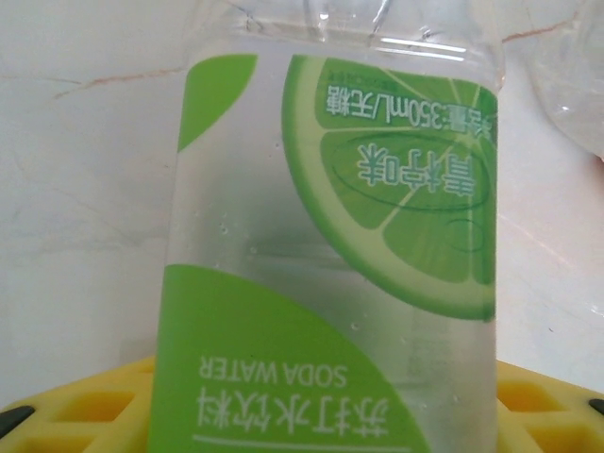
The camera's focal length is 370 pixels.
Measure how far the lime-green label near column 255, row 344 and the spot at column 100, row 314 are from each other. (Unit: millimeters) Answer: About 63 mm, straight-line.
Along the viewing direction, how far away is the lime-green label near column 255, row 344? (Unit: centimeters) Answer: Its depth is about 5.1 cm.
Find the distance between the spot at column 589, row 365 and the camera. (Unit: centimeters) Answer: 11.7 cm.
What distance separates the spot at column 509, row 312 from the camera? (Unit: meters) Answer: Approximately 0.114 m.
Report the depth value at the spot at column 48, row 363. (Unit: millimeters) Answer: I'd say 91 mm.
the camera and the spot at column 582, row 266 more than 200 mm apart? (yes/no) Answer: no
